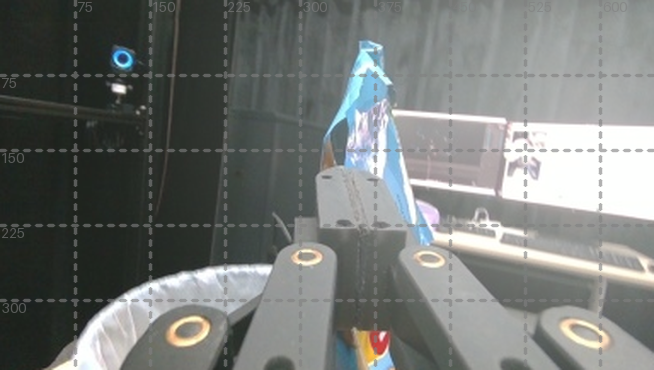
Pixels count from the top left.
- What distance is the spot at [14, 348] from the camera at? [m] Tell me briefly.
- The spot at [14, 348] sits 1.11 m from the camera.
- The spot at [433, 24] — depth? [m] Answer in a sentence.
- Measured from the camera, the spot at [433, 24] is 1.89 m away.
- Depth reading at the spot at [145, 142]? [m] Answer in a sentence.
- The camera is separated from the spot at [145, 142] by 1.37 m.
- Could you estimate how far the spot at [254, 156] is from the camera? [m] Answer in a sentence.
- The range from the camera to the spot at [254, 156] is 1.57 m.
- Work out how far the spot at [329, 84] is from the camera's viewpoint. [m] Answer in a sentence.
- The distance between the lens and the spot at [329, 84] is 2.09 m.
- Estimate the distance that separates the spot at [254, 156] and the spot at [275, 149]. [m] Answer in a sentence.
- In the real scene, the spot at [254, 156] and the spot at [275, 149] are separated by 0.10 m, point to point.
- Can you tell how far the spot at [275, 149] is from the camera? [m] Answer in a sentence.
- From the viewpoint of this photo, the spot at [275, 149] is 1.54 m away.
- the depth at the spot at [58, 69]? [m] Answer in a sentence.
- The range from the camera to the spot at [58, 69] is 1.12 m.
